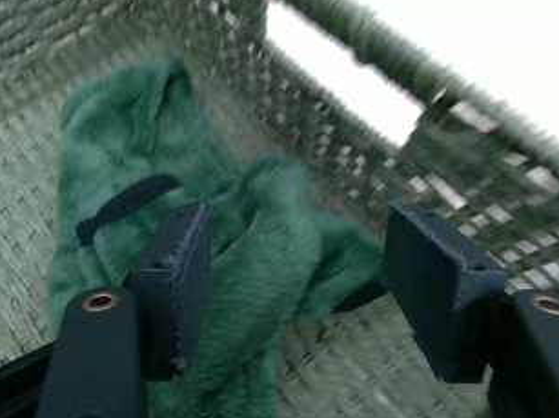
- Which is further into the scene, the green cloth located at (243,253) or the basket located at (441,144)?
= green cloth
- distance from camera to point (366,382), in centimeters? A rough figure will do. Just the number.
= 19
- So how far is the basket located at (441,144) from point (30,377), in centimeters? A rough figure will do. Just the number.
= 13
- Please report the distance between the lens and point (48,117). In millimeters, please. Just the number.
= 246
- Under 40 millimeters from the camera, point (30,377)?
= nope
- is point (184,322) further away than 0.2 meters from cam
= nope
